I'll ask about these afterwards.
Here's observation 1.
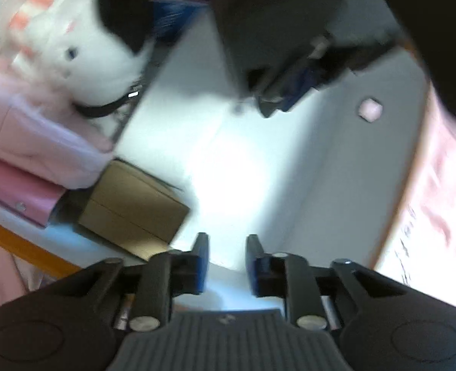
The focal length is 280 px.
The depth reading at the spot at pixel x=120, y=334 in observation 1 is 2 inches.
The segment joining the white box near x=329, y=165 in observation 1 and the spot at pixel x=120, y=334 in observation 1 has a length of 11 inches.
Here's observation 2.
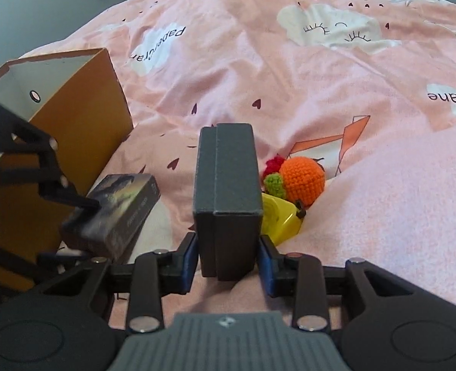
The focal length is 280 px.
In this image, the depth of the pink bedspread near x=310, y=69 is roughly 13 inches.
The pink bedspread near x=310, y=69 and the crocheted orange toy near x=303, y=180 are 7 inches apart.
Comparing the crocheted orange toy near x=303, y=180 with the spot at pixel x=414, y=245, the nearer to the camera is the spot at pixel x=414, y=245.
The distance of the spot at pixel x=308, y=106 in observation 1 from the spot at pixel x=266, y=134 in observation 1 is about 2 inches.
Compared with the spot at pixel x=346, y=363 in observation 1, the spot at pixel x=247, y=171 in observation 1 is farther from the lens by 9 inches.
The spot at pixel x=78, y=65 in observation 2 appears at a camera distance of 11 inches.
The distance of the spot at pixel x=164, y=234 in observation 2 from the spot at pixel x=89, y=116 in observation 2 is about 6 inches.
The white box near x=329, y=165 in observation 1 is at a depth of 11 inches.
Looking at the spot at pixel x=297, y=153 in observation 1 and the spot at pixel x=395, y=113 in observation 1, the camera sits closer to the spot at pixel x=395, y=113 in observation 1.
